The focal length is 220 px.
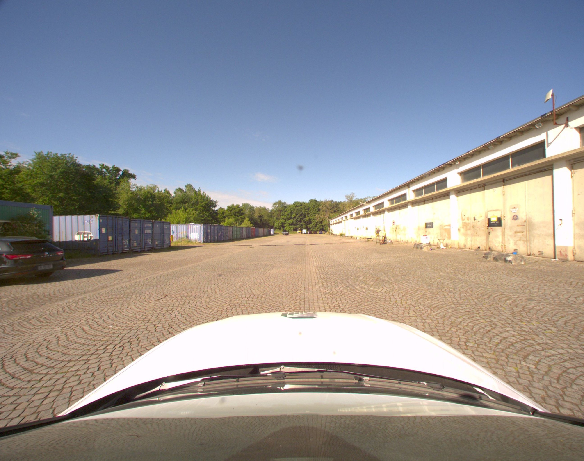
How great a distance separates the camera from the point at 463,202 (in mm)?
13661

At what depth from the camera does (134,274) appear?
338 inches

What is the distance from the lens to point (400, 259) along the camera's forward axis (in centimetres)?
1026

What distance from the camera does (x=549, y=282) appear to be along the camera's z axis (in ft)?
17.5

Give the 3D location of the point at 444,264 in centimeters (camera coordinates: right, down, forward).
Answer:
(573, 134, 842)

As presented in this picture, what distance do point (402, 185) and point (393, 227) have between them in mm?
5409

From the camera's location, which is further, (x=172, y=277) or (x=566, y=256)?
(x=566, y=256)

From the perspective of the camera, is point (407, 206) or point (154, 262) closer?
point (154, 262)

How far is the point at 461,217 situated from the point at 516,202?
3725 millimetres

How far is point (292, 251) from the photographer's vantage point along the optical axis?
17.4 m

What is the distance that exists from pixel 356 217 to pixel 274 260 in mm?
33019

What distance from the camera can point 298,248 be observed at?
68.3ft

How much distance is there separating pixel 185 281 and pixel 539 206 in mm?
14136

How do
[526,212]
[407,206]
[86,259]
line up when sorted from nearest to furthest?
[526,212], [86,259], [407,206]

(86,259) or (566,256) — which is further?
(86,259)

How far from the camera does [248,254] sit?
15.8 m

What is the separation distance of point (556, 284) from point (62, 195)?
150 ft

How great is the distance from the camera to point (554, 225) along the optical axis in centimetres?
851

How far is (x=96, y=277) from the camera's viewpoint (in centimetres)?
794

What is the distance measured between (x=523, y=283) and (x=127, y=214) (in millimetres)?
61057

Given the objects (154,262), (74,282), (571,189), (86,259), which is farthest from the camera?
(86,259)

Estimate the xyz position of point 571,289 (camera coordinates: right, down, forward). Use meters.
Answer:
(6.00, 1.29, 4.76)

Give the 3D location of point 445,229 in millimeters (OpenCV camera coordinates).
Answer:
(10559, -9, 15473)
